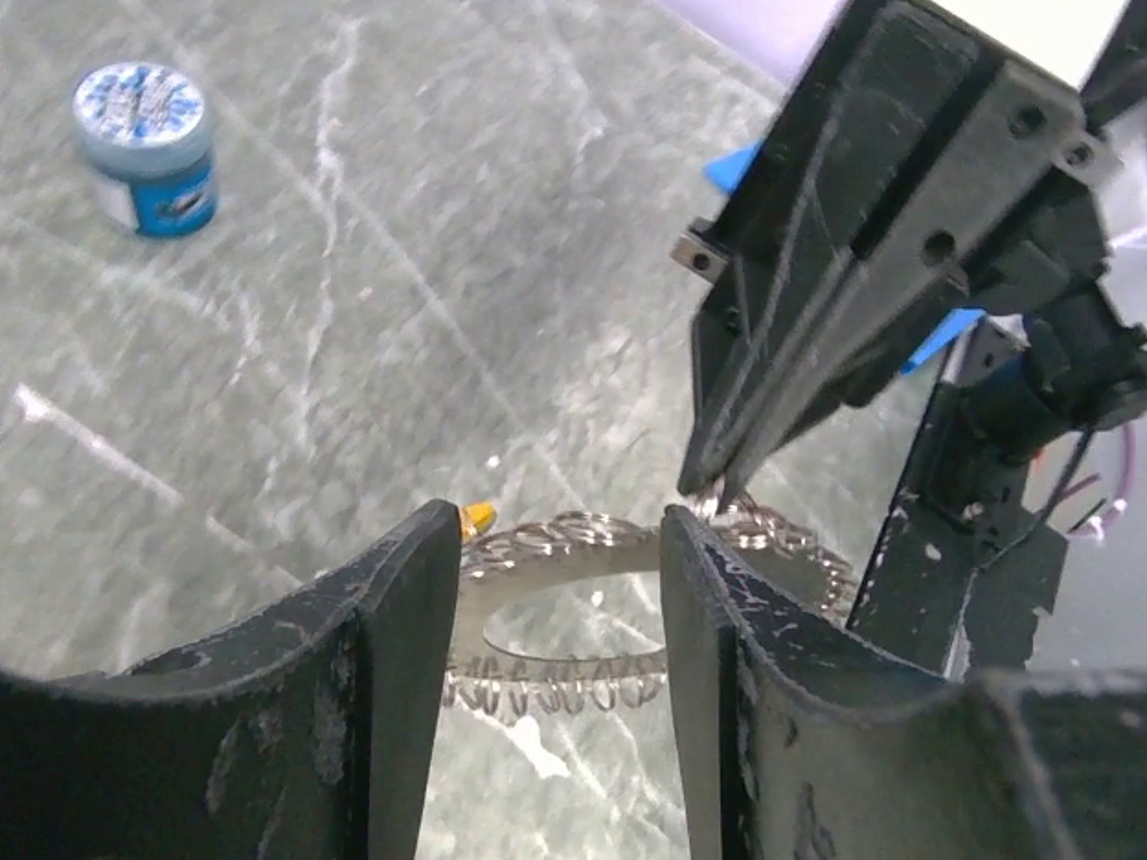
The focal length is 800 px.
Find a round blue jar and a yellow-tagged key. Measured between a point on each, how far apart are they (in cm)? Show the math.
Round blue jar: at (140, 107), depth ~ 40.5 cm
Yellow-tagged key: at (480, 506), depth ~ 41.2 cm
Gap in the image plane ~ 27.0 cm
Depth gap = 41.2 - 40.5 = 0.7 cm
Total distance = sqrt(gap in the image plane**2 + depth gap**2) = sqrt(27.0**2 + 0.7**2) = 27.0 cm
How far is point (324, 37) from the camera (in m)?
0.57
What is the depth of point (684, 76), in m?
0.68
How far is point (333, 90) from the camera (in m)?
0.55
